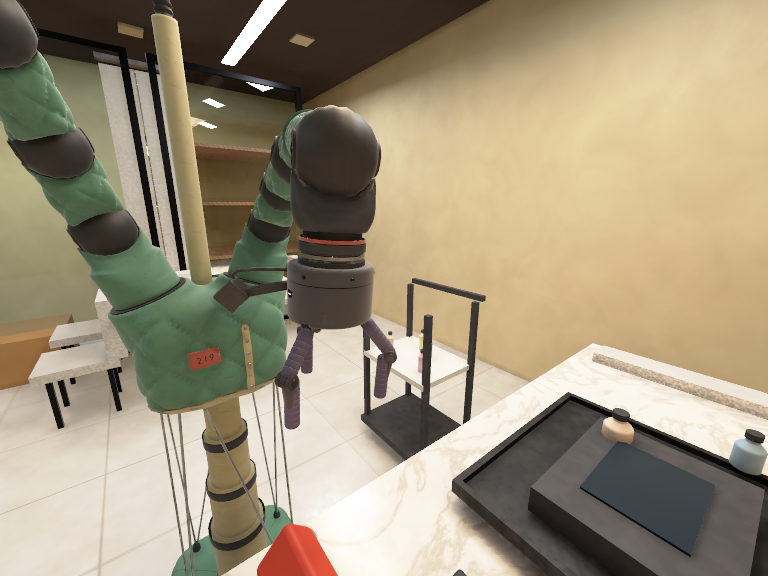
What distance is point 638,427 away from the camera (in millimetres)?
871

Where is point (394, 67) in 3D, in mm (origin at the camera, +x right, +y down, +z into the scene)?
(112, -2341, 3440)

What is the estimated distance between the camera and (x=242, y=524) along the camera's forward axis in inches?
40.29

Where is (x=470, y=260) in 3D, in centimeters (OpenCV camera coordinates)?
(81.3, -25.8, 304.4)

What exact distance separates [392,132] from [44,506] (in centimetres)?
389.8

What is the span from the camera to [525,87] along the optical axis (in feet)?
7.905

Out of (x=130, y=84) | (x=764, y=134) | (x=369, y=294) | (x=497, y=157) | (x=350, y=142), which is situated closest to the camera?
(x=350, y=142)

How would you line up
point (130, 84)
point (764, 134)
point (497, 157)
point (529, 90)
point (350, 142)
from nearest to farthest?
point (350, 142) < point (764, 134) < point (529, 90) < point (497, 157) < point (130, 84)

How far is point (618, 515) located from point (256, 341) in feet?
2.703

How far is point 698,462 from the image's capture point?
0.690 m

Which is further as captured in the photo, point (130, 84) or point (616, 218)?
point (130, 84)

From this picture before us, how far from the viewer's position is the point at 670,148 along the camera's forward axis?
183.4cm

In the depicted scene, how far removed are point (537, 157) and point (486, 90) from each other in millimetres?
753

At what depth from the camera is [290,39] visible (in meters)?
3.102

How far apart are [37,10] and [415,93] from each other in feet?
10.617

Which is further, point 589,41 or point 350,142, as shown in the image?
point 589,41

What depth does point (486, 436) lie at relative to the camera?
911 millimetres

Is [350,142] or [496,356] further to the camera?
[496,356]

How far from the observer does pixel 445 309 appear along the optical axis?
11.130ft

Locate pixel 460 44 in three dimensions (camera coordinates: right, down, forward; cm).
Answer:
(65.7, -209.0, 278.1)

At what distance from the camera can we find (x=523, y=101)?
2.436 meters

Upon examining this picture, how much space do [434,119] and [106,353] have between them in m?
3.285

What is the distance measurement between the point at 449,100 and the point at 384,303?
2375 mm
